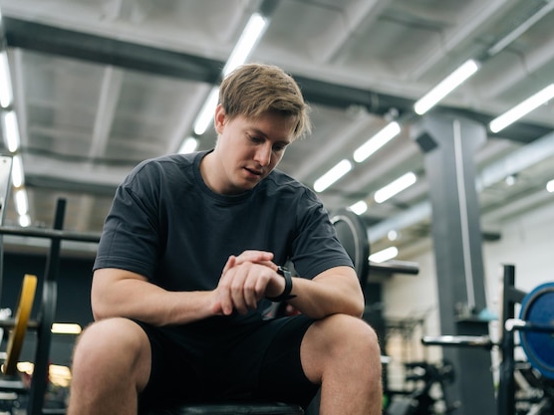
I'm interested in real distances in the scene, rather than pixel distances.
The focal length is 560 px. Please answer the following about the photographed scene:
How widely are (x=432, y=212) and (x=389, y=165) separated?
199cm

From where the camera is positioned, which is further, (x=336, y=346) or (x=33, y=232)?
(x=33, y=232)

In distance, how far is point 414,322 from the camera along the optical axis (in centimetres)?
1005

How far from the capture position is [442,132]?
18.5 feet

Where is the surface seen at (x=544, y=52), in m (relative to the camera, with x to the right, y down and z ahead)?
(2.40, -1.39, 5.02)

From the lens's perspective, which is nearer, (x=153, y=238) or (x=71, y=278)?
(x=153, y=238)

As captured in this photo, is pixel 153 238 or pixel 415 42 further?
pixel 415 42

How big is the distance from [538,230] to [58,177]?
724 cm

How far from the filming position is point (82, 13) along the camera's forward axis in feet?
15.2

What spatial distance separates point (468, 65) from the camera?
178 inches

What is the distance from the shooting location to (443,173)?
5.55 meters

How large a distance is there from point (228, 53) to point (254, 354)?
420cm

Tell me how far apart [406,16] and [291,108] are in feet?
12.6

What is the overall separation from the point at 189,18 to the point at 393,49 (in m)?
1.87

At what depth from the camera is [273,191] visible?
129 cm

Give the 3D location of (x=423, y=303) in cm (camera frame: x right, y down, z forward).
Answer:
(289, 188, 1105)

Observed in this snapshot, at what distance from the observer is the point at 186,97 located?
19.6 feet

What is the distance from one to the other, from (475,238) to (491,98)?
4.93ft

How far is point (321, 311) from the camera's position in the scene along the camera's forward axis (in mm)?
1048

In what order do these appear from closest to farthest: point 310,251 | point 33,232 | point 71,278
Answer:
point 310,251 < point 33,232 < point 71,278

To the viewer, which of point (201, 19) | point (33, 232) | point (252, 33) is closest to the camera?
point (33, 232)

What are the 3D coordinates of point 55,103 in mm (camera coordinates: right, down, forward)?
(-2418, -1130, 6187)

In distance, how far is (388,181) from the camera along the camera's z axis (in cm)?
825
